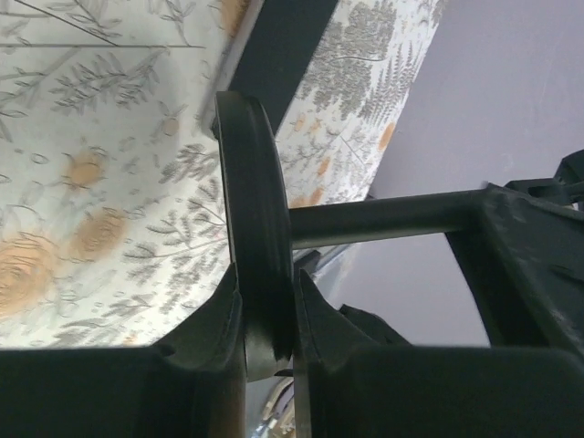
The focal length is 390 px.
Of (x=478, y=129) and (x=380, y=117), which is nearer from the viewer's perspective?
(x=380, y=117)

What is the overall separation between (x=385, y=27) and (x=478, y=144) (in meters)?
0.298

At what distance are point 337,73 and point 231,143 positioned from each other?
230 millimetres

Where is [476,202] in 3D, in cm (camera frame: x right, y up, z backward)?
(7.8, 0.7, -16.8)

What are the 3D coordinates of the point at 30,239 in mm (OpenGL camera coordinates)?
(-107, -8, -156)

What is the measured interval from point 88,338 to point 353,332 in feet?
0.620

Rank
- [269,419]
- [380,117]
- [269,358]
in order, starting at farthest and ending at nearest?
[269,419] → [380,117] → [269,358]

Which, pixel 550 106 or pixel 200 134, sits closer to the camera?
pixel 200 134

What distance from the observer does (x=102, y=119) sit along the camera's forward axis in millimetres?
158

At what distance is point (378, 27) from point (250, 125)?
0.910ft

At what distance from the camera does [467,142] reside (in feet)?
1.912

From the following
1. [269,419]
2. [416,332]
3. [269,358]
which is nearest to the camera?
[269,358]

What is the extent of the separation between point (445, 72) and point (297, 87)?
0.394m

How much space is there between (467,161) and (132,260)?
1.719ft

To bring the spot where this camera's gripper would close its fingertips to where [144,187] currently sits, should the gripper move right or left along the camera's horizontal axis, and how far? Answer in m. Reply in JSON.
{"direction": "left", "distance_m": 0.068}

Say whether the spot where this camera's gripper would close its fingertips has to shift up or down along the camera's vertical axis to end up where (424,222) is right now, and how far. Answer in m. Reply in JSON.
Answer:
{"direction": "up", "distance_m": 0.019}

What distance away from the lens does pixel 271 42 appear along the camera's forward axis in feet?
0.702

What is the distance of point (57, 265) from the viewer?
17.3cm

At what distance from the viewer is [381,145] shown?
531mm

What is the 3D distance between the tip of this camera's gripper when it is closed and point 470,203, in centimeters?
8.9

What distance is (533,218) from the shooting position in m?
0.156

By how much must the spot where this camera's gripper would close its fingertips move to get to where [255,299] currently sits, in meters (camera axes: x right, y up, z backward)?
(-0.003, -0.002, 0.041)

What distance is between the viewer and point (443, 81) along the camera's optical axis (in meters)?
0.571

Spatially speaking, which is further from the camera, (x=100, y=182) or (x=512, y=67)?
(x=512, y=67)

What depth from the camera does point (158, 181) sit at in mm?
203

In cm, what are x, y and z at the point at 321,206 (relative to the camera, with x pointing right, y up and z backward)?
(1.2, 0.5, -16.0)

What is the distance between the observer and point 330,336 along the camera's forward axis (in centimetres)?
8.2
